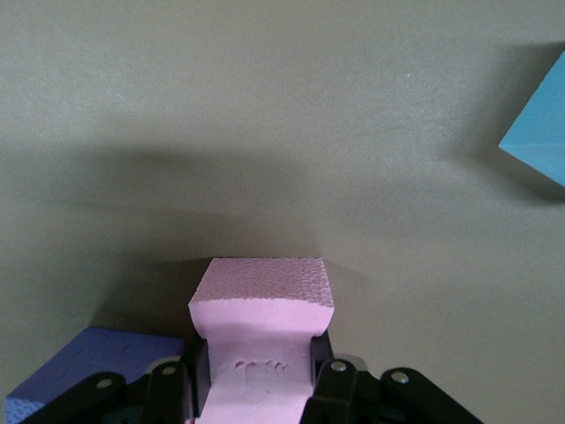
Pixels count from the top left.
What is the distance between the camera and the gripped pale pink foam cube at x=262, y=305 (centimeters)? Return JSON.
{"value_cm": 13.2}
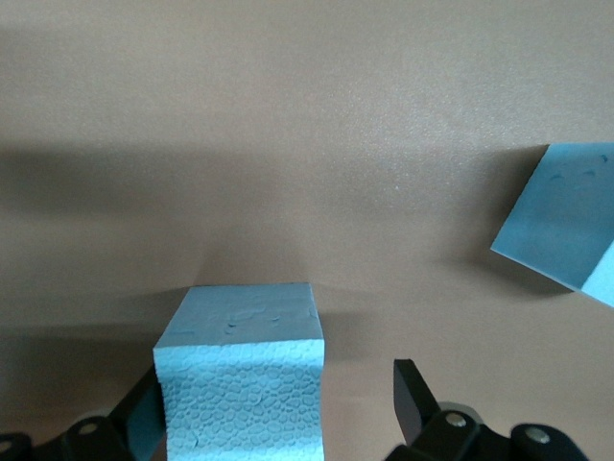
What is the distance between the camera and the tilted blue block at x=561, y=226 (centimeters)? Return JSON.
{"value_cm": 15.1}
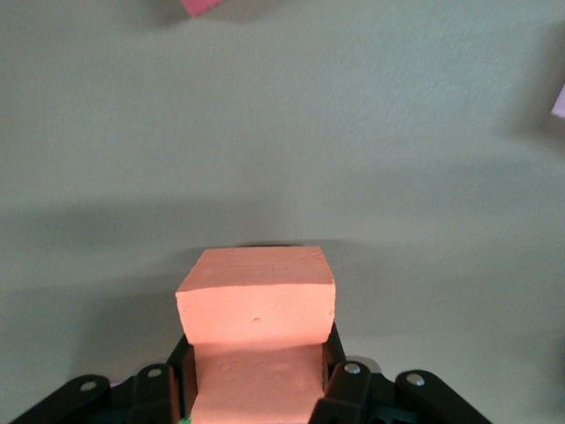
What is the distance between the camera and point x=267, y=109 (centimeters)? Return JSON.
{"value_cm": 20.0}
